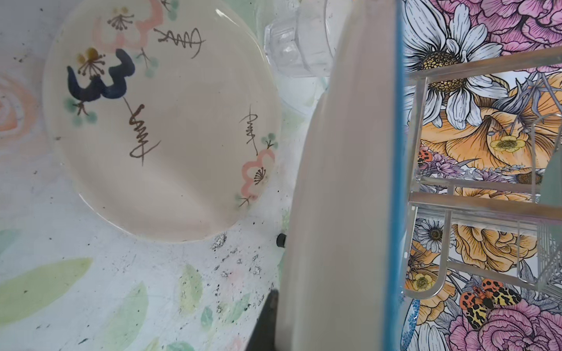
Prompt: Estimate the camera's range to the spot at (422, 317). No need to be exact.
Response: about 82 centimetres

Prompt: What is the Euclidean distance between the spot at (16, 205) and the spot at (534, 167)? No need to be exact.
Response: about 89 centimetres

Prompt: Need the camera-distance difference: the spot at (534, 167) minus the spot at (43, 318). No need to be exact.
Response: about 42 centimetres

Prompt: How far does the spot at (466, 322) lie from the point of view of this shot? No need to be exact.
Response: about 75 centimetres

